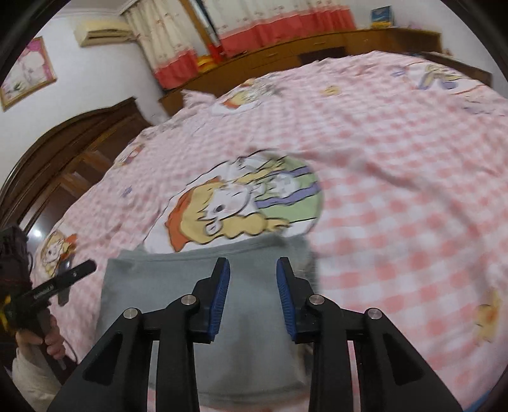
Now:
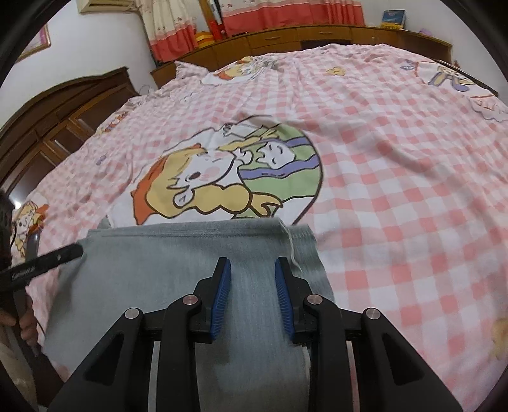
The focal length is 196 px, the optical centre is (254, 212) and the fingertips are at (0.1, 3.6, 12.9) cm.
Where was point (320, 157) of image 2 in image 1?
[320, 183]
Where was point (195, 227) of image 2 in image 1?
[222, 248]
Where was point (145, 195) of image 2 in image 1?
[179, 225]
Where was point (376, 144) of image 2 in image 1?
[365, 166]
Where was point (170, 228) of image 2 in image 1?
[202, 251]
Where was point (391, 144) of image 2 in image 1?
[378, 164]
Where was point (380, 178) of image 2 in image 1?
[368, 196]
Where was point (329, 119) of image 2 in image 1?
[326, 147]
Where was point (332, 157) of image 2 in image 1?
[330, 182]
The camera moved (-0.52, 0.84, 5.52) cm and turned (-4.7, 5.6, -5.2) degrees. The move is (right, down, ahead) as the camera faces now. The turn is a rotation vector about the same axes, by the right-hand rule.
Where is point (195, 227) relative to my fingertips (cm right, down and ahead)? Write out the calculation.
Match in image 1: (222, 248)
Lens distortion: small
Corrected for the turn = (222, 248) rotated by (4.7, -5.6, 5.2) degrees = (200, 228)
Parallax in x = 200 - 195 = 5 px, too small to triangulate
Estimated depth ≈ 14.0 cm
Right of the camera = (x - centre x) · depth / focal length = (195 - 254) · 14.0 / 196 = -4.2 cm
Down from the camera = (y - centre y) · depth / focal length = (227 - 212) · 14.0 / 196 = 1.1 cm
From the fingertips = (right, down, depth) - fingertips = (-4.2, 1.1, 14.0) - (0.1, 3.6, 12.9) = (-4.3, -2.5, 1.1) cm
Between the fingers? no
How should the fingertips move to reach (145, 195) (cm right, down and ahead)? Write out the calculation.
Match in image 1: (179, 225)
Lens distortion: too large to triangulate
Estimated depth ≈ 24.2 cm
Right of the camera ≈ -15.1 cm
Down from the camera ≈ -2.5 cm
From the fingertips = (right, down, depth) - fingertips = (-15.1, -2.5, 24.2) - (0.1, 3.6, 12.9) = (-15.2, -6.1, 11.3) cm
Between the fingers? no
